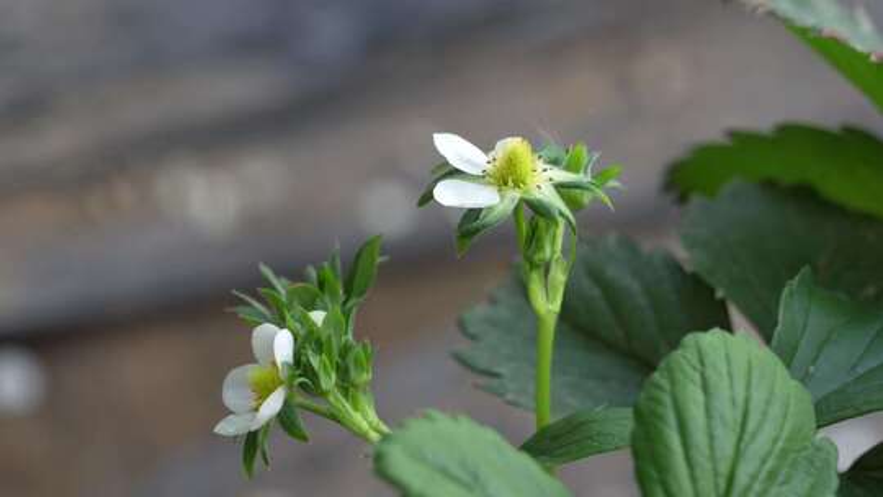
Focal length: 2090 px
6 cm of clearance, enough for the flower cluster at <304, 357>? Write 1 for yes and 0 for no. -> 1
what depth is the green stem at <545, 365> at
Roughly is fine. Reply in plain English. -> Roughly 37 cm from the viewpoint.
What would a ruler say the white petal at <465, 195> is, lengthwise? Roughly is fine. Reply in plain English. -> It comes to about 1 cm.
